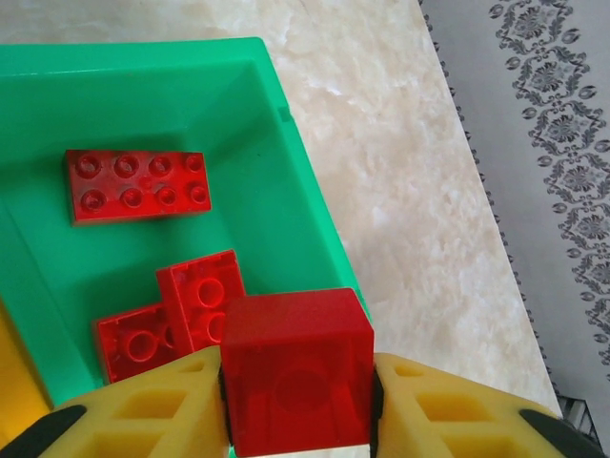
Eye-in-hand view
Seen from the camera, the red lego seen at (297, 373) lies at a depth of 7.9 cm.
The depth of the green container seen at (286, 143) is 16.2 cm.
Along the camera's viewing axis, point (179, 101) is 16.3 cm out.
Seen from the camera, point (345, 129) lies further off than point (463, 381) by about 22.8 cm.
From where the picture was taken, point (301, 377) is about 7.9 cm away.
Point (69, 258) has a depth from the camera of 17.1 cm.
